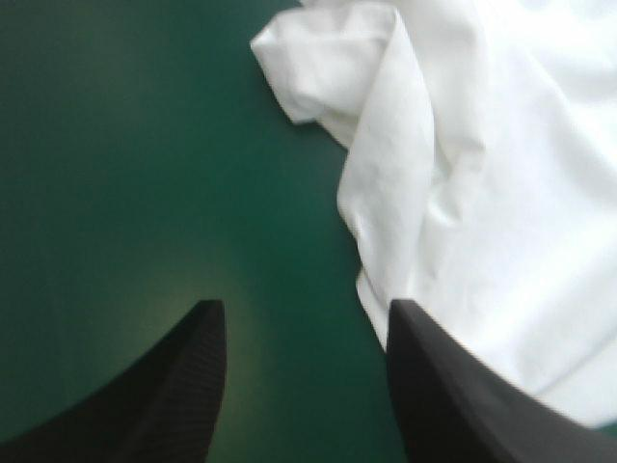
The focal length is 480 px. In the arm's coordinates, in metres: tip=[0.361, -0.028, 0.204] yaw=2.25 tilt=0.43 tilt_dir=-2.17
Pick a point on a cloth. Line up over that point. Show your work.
Cloth: at (472, 108)
Where the gripper would land: (339, 281)
Gap right in the image ≈ 0.060 m
Gap up in the image ≈ 0.076 m
Image right, in the arm's axes = (cos(yaw), sin(yaw)) = (cos(2.25), sin(2.25)) = (-0.628, 0.778)
Image up, in the arm's axes = (-sin(yaw), cos(yaw)) = (-0.778, -0.628)
Move = gap right × image right + gap up × image up = 0.060 × (-0.628, 0.778) + 0.076 × (-0.778, -0.628) = (-0.097, -0.001) m
Target = tip + move = (0.361, -0.028) + (-0.097, -0.001) = (0.264, -0.029) m
Distance to move = √((-0.097)² + (-0.001)²) = 0.097 m
Already lined up (within 0.02 m)? 0.097 ≥ 0.02, so no
